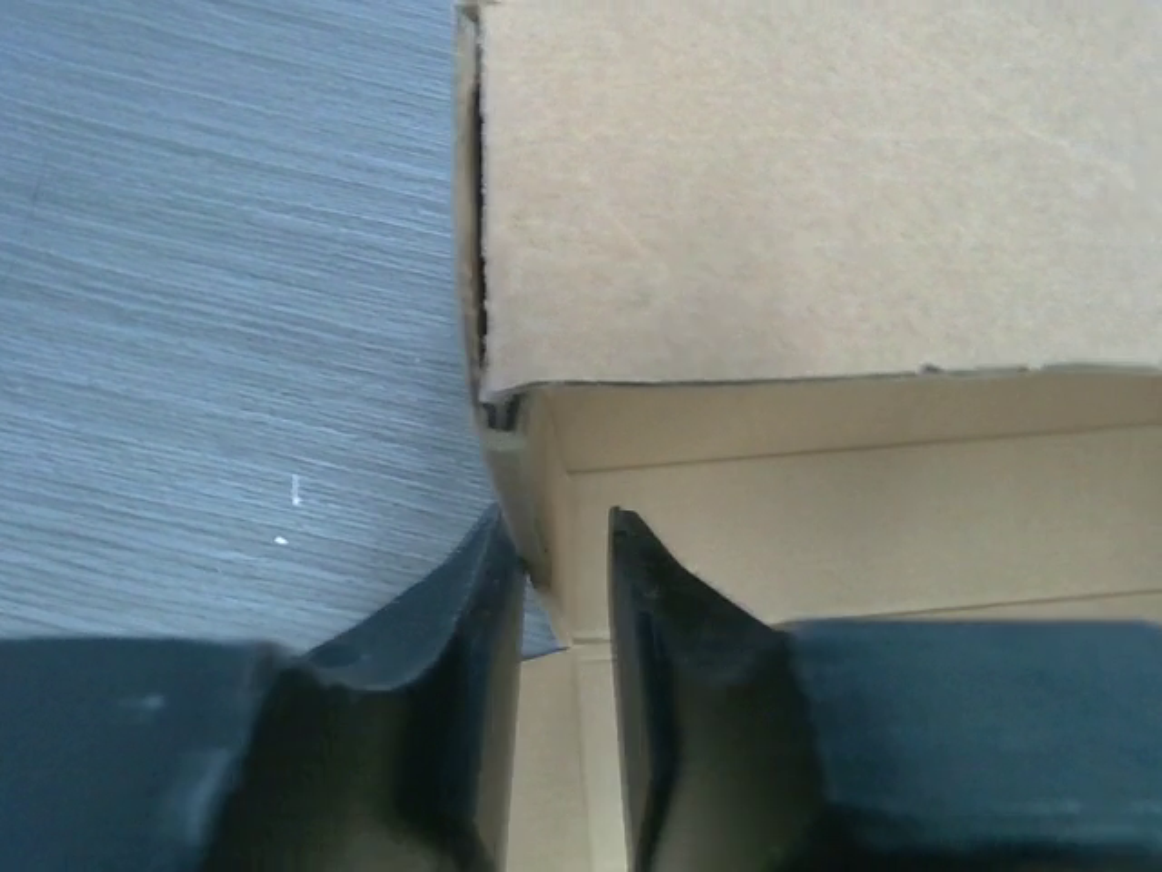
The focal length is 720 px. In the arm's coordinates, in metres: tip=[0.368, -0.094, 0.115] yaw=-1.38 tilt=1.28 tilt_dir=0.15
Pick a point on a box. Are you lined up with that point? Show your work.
Box: at (808, 271)
Where the gripper would land, going straight down: (566, 527)
Offset right in the picture ≈ 0.022 m
Offset up in the picture ≈ 0.015 m
Picture right, in the arm's axes = (cos(yaw), sin(yaw)) = (cos(-1.38), sin(-1.38)) = (0.190, -0.982)
Picture up, in the arm's axes = (-sin(yaw), cos(yaw)) = (0.982, 0.190)
Move = offset right · picture right + offset up · picture up = 0.022 · (0.190, -0.982) + 0.015 · (0.982, 0.190) = (0.019, -0.019) m
Goal = tip + move = (0.368, -0.094) + (0.019, -0.019) = (0.387, -0.113) m
Length of the move = √(0.019² + (-0.019)²) = 0.027 m
Lined up (within 0.02 m)? 0.027 ≥ 0.02, so no
